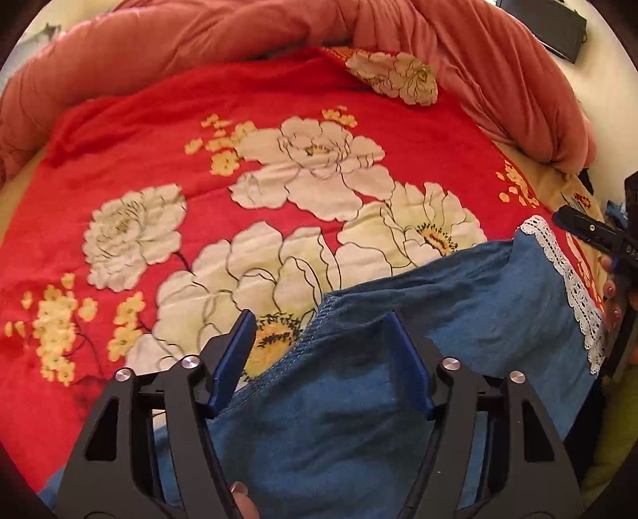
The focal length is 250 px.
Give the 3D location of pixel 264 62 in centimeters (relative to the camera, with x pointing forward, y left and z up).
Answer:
(31.4, 9.1, 32.7)

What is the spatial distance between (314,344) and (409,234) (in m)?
0.12

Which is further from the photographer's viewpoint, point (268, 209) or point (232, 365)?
point (268, 209)

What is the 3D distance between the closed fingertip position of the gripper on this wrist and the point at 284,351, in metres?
0.03

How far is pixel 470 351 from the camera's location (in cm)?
11.0

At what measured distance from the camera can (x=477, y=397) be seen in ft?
0.18

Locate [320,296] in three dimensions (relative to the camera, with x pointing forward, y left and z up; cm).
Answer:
(15.3, -0.1, -2.6)

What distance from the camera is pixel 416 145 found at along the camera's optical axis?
0.28 metres

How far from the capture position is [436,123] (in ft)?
1.03

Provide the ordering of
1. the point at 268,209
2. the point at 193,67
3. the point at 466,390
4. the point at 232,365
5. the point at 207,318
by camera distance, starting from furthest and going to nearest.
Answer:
the point at 193,67 → the point at 268,209 → the point at 207,318 → the point at 232,365 → the point at 466,390

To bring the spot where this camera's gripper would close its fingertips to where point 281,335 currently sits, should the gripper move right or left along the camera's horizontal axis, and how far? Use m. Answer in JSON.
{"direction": "left", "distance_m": 0.021}

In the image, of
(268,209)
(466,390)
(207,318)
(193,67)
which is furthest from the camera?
(193,67)

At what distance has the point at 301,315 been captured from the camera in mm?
145

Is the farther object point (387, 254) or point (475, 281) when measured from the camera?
point (387, 254)

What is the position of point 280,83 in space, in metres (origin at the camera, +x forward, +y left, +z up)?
(0.307, 0.058, 0.263)

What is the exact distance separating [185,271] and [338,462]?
14.7cm

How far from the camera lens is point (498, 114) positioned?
345 mm

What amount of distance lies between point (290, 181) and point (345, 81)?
0.27 meters

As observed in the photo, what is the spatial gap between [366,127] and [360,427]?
311 mm

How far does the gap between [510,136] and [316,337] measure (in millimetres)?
585

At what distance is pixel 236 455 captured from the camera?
82 millimetres

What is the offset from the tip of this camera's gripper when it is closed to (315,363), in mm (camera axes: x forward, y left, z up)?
(-20, 1, -17)

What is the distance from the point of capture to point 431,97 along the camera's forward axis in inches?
12.64

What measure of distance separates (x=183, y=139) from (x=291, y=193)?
16.4 centimetres

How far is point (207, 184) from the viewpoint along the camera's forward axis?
196 mm

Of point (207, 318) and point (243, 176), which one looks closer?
point (207, 318)

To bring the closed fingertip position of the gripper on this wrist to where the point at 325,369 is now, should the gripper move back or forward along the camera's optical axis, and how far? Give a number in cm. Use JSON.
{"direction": "back", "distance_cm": 2.0}
